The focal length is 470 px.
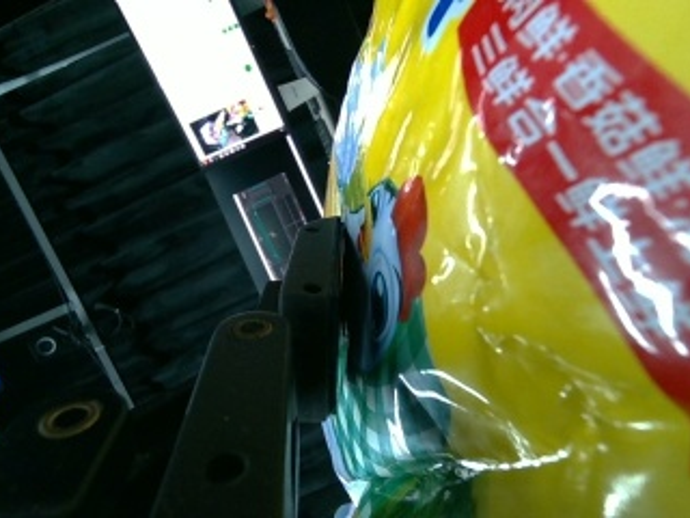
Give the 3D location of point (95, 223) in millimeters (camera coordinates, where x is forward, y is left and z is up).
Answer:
(3211, 1673, 240)

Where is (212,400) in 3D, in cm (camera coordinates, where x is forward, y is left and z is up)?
(7.0, 2.0, -2.1)

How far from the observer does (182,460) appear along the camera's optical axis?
6.0cm

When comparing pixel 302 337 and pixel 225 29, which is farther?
pixel 225 29

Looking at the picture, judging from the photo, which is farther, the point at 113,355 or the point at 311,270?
the point at 113,355

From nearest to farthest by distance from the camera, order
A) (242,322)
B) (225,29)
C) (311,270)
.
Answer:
(242,322) < (311,270) < (225,29)

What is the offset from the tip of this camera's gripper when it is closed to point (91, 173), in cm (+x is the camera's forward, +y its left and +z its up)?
(308.4, 170.9, 57.4)

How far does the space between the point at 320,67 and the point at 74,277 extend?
249.8 centimetres

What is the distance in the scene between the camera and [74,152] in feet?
10.53

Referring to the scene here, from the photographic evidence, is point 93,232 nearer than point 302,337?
No

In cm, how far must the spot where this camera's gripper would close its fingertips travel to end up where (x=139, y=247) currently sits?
342.1

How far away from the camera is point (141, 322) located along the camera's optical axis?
127.99 inches

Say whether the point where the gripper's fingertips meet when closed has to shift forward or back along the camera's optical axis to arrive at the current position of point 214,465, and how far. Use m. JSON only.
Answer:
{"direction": "back", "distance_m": 0.051}

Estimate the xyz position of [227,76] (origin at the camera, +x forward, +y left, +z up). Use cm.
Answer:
(279.8, 69.2, 108.0)

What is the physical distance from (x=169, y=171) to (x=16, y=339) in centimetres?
142.4

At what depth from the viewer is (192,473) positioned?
0.188 feet

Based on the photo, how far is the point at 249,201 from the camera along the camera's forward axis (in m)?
2.75

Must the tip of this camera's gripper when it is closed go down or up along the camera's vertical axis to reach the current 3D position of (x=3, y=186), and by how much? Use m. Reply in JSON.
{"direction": "up", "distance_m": 0.489}

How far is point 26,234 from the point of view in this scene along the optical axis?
3216mm

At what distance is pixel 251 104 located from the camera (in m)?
2.79

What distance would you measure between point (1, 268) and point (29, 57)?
4.731 feet

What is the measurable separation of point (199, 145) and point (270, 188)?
529mm

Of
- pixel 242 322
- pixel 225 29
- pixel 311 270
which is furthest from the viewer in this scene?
pixel 225 29

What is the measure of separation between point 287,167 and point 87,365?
75.02 inches

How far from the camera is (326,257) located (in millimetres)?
118

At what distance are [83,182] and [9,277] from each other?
80.8 centimetres

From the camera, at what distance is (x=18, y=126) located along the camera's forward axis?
126.15 inches
